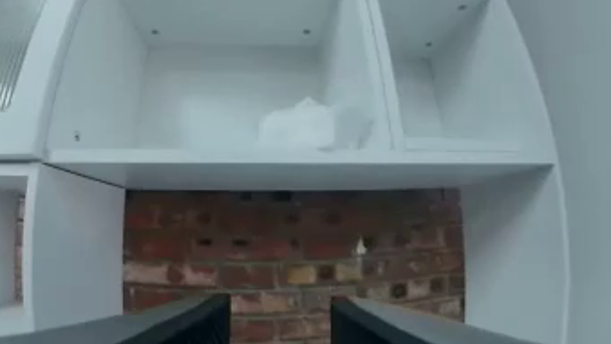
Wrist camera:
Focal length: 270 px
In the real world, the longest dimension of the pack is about 12.5 cm.
